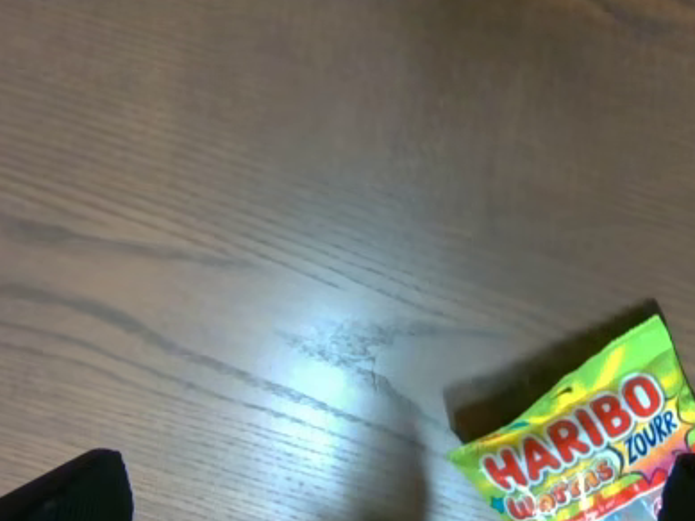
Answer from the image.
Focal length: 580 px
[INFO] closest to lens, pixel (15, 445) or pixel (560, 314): pixel (560, 314)
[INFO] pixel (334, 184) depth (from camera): 0.332 m
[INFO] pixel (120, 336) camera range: 0.365 m
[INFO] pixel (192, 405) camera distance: 0.367 m
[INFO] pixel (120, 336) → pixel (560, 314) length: 0.265 m
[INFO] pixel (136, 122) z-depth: 0.341 m
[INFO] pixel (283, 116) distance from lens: 0.330 m
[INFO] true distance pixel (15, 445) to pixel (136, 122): 0.226 m
